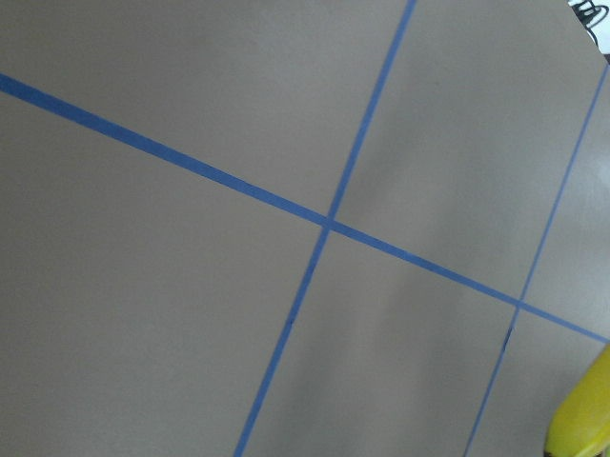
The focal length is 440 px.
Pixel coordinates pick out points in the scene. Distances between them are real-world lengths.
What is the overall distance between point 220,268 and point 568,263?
598 mm

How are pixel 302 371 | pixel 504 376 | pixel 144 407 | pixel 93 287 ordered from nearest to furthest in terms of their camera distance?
1. pixel 93 287
2. pixel 144 407
3. pixel 302 371
4. pixel 504 376

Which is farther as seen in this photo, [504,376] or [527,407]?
[527,407]

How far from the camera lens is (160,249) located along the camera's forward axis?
33.9 cm

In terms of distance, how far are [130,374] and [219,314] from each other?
0.082 metres

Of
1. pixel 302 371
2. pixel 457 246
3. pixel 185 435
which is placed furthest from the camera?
pixel 457 246

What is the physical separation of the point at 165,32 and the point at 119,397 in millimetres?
275

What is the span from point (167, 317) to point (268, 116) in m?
0.183

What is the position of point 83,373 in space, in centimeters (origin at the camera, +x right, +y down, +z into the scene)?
(-16.2, 10.5, 32.4)

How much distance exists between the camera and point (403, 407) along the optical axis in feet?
1.774

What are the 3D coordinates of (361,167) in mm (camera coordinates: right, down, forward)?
(56, -62, 434)

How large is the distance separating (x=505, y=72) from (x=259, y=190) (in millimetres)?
356

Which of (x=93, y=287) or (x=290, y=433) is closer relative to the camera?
(x=93, y=287)

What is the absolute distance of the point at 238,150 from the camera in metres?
0.360

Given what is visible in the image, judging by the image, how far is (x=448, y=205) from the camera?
0.518 metres

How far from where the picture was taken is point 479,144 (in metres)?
0.529

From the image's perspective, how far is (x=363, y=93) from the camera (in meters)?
0.419

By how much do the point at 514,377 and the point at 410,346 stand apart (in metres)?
0.262

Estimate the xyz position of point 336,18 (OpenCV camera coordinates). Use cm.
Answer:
(2.8, -18.6, 38.7)

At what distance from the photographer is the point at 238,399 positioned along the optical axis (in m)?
0.404

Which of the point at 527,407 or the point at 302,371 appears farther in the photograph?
the point at 527,407

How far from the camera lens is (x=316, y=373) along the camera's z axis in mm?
451

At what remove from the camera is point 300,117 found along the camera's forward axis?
38.6cm
